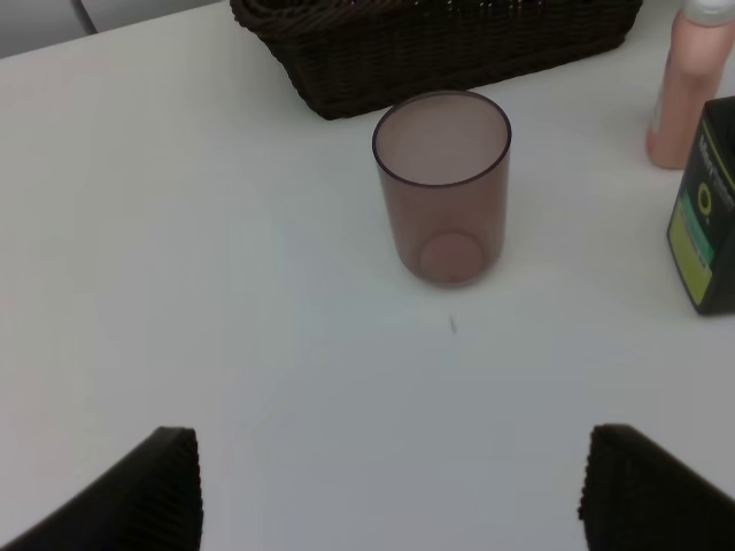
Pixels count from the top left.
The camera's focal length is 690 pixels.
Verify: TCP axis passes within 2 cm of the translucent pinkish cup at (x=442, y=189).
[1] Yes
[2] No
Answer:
[2]
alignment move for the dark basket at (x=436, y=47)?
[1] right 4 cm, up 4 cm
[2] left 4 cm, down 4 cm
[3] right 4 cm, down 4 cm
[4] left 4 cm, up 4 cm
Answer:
[1]
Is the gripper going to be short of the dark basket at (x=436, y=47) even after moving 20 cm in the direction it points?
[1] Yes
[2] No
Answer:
[1]
